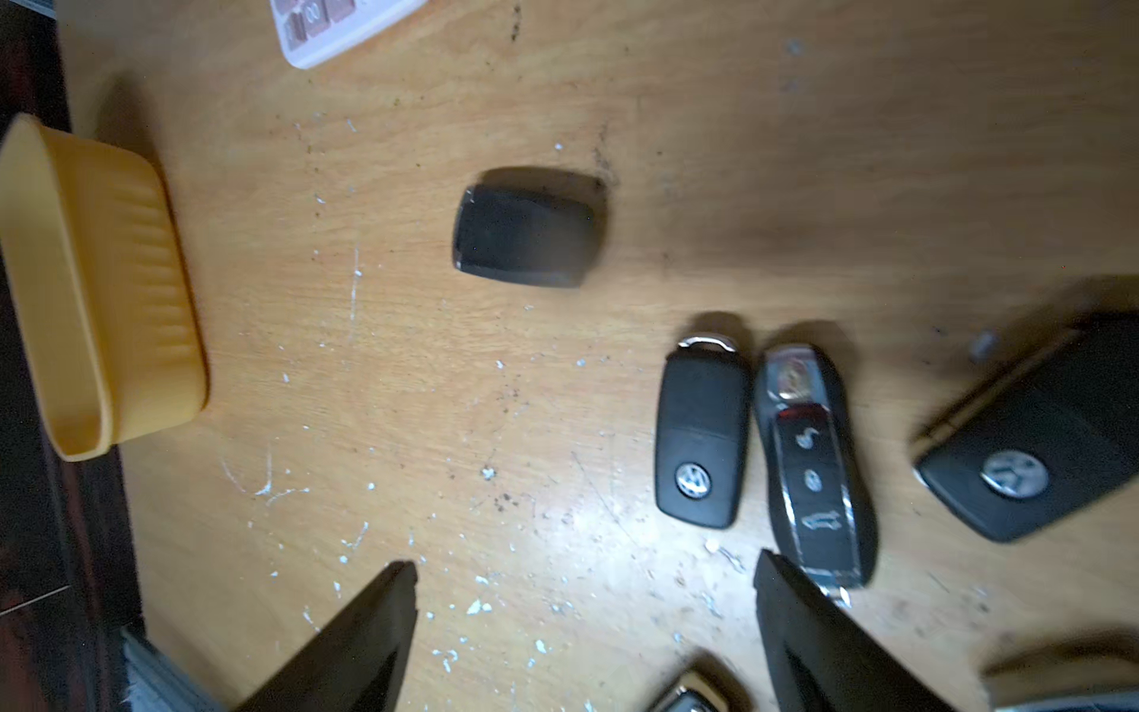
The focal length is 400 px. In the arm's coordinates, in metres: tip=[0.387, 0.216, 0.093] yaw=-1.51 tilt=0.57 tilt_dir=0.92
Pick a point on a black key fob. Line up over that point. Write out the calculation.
Black key fob: pixel (706, 384)
Where the gripper would land: (656, 474)
Offset right in the image ≈ 0.018 m
Offset up in the image ≈ 0.035 m
Image right, in the arm's axes = (cos(yaw), sin(yaw)) = (cos(-1.51), sin(-1.51)) = (0.061, -0.998)
Image up, in the arm's axes = (-sin(yaw), cos(yaw)) = (0.998, 0.061)
Move = offset right × image right + offset up × image up = 0.018 × (0.061, -0.998) + 0.035 × (0.998, 0.061) = (0.036, -0.016) m
Target = tip + move = (0.387, 0.216) + (0.036, -0.016) = (0.423, 0.200) m
Length of the move = √(0.036² + (-0.016)²) = 0.039 m
Lined up already (within 0.02 m)? 0.039 ≥ 0.02, so no
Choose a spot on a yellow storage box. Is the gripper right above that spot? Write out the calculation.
Yellow storage box: pixel (128, 389)
Where the gripper would land: (656, 474)
Offset right in the image ≈ -0.396 m
Offset up in the image ≈ 0.000 m
Image right, in the arm's axes = (cos(yaw), sin(yaw)) = (cos(-1.51), sin(-1.51)) = (0.061, -0.998)
Image up, in the arm's axes = (-sin(yaw), cos(yaw)) = (0.998, 0.061)
Move = offset right × image right + offset up × image up = -0.396 × (0.061, -0.998) + 0.000 × (0.998, 0.061) = (-0.024, 0.395) m
Target = tip + move = (0.387, 0.216) + (-0.024, 0.395) = (0.363, 0.611) m
Length of the move = √((-0.024)² + 0.395²) = 0.396 m
Lined up (within 0.02 m)? 0.396 ≥ 0.02, so no
